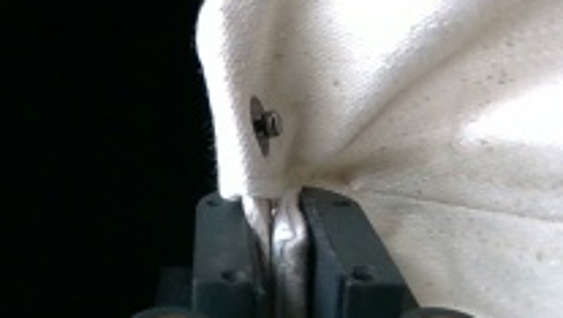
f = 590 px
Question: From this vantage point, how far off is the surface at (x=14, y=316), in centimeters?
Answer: It's about 105.5 centimeters away.

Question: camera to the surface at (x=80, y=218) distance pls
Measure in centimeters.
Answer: It's 112.6 centimeters away.

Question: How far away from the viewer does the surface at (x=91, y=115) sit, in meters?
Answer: Close to 1.150 meters.

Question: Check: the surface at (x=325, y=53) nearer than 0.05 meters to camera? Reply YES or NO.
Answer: NO.

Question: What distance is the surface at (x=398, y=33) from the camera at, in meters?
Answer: Estimated at 0.132 meters.

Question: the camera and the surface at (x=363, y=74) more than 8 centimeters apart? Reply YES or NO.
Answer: YES.

